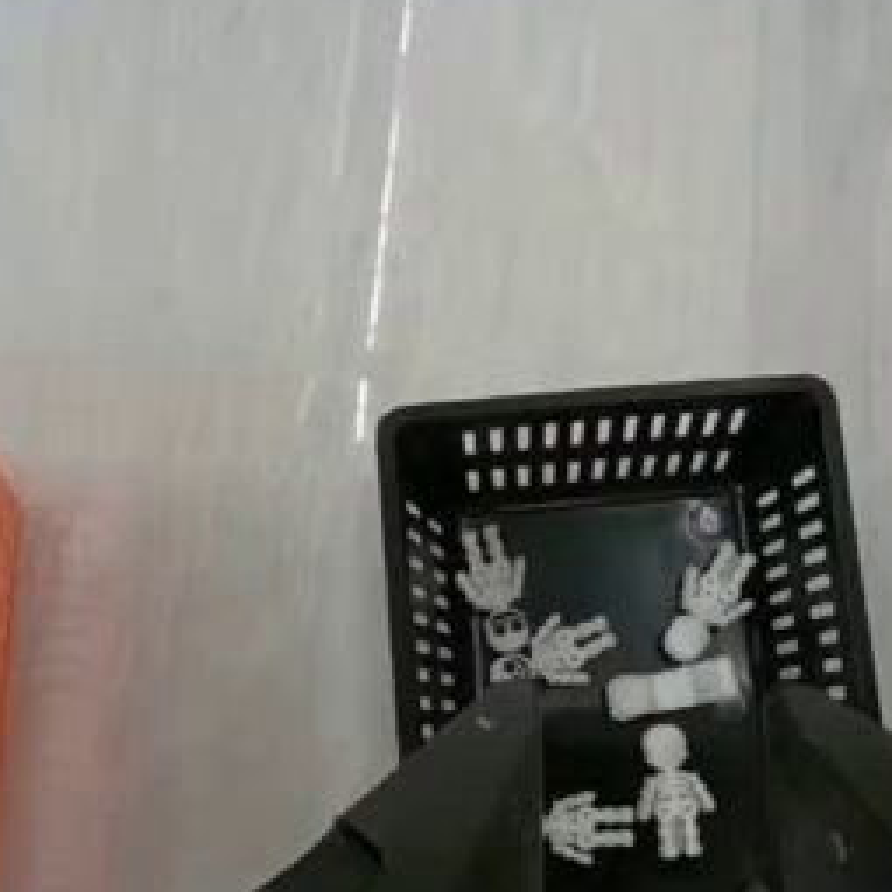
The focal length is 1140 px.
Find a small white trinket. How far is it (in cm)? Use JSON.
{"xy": [673, 799], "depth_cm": 29.8}
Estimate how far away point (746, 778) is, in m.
0.31
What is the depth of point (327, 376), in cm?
32.9
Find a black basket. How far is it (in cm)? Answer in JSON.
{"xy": [620, 477], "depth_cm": 31.5}
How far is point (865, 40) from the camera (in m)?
0.35
